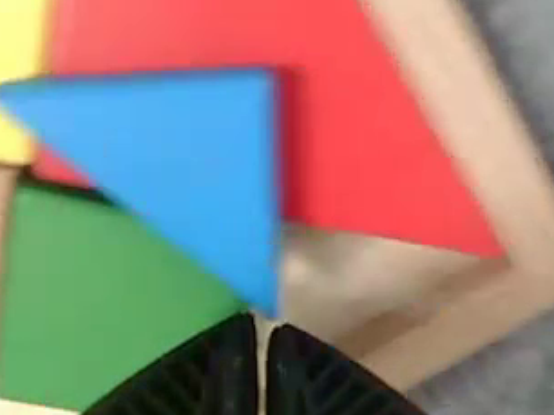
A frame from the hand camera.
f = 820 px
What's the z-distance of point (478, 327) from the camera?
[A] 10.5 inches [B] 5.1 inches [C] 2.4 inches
B
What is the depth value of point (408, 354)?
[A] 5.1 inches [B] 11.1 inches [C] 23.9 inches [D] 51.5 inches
A
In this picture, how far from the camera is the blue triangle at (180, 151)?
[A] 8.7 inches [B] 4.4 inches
B
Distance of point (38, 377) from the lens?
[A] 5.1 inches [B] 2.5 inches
A
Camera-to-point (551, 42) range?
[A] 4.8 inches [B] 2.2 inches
A
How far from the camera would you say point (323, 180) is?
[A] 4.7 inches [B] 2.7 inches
A
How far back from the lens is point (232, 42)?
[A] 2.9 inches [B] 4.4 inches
B
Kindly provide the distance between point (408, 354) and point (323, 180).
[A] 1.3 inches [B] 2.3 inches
A
